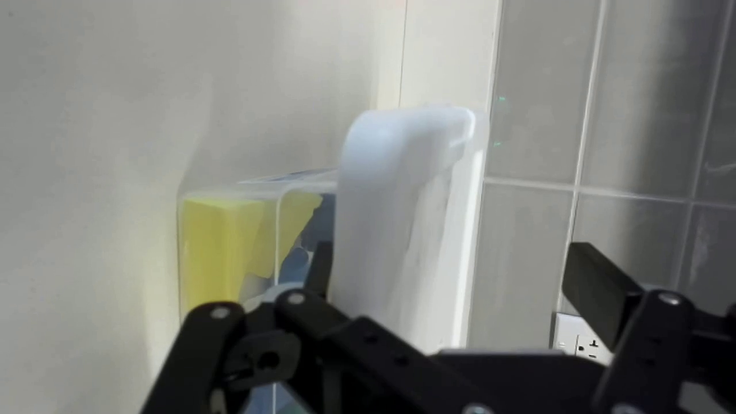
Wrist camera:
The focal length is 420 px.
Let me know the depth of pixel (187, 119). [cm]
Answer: 20.6
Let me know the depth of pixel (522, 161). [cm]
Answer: 46.7
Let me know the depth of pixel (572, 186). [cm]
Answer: 45.4
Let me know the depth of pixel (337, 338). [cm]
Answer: 9.1
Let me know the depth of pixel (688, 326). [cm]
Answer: 10.1
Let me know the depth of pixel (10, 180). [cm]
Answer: 13.8
